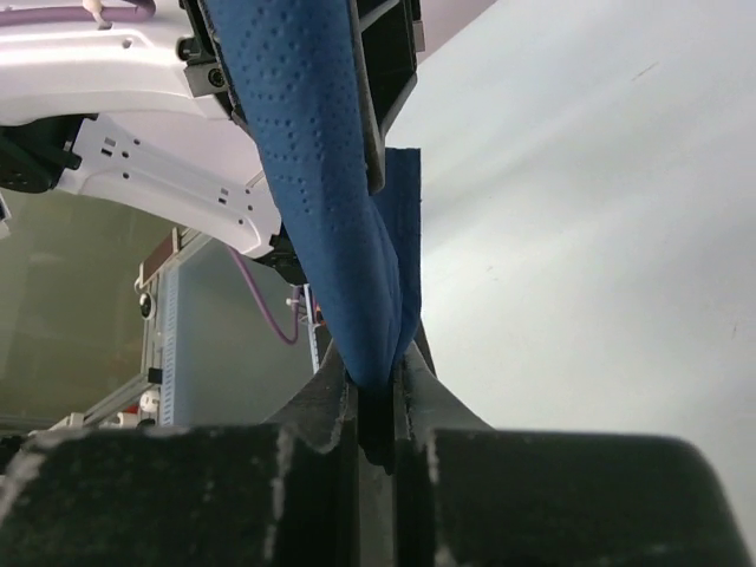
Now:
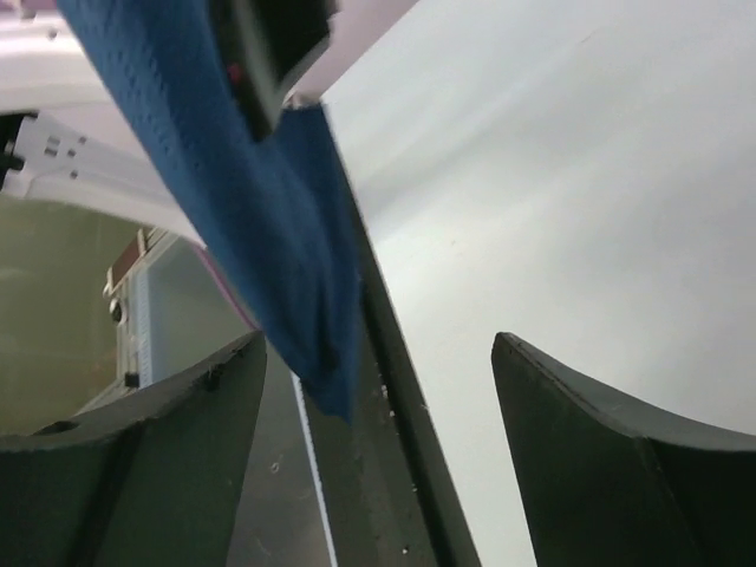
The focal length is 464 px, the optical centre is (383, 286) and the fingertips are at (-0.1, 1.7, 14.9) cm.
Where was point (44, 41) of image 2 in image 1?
[118, 50]
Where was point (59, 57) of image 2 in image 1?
[130, 65]
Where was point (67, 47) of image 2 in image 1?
[140, 57]
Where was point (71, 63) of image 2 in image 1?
[141, 72]
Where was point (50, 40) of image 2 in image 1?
[124, 49]
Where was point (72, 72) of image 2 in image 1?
[141, 81]
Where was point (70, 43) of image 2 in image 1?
[144, 53]
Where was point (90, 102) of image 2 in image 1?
[154, 109]
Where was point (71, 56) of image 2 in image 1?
[142, 65]
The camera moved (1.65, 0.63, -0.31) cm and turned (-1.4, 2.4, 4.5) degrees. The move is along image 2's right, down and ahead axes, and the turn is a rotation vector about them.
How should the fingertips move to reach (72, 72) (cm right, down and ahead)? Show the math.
In image 1: (141, 81)
Lens distortion: small, but there's too little parallax to triangulate reliably
Depth: about 26.0 cm
Right of the camera: about -17.7 cm
Down from the camera: about -12.2 cm
Offset = (right, down, depth) - fingertips = (-17.7, -12.2, 26.0) - (-0.1, 1.7, 14.9) = (-17.6, -13.9, 11.1) cm
Would the fingertips close on that exact spot? no
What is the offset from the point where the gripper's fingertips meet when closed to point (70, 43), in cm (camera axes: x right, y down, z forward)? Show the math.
In image 1: (144, 53)
Lens distortion: too large to triangulate
Depth: about 24.7 cm
Right of the camera: about -16.9 cm
Down from the camera: about -13.2 cm
Offset = (right, down, depth) - fingertips = (-16.9, -13.2, 24.7) - (-0.1, 1.7, 14.9) = (-16.8, -14.9, 9.8) cm
Would the fingertips close on that exact spot? no
